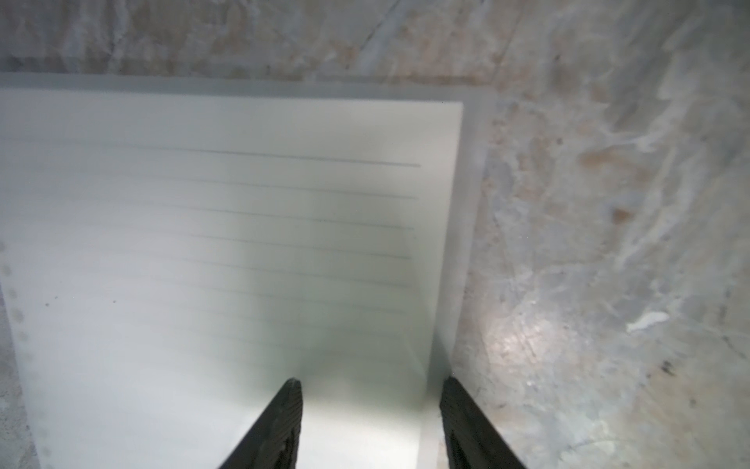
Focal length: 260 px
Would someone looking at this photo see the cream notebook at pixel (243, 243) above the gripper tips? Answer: Yes
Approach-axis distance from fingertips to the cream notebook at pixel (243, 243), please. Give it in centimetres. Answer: 2.2 centimetres
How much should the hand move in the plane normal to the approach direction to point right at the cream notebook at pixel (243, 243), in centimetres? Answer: Left 4.6 centimetres, up 4.3 centimetres
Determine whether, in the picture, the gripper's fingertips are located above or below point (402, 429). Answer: Above
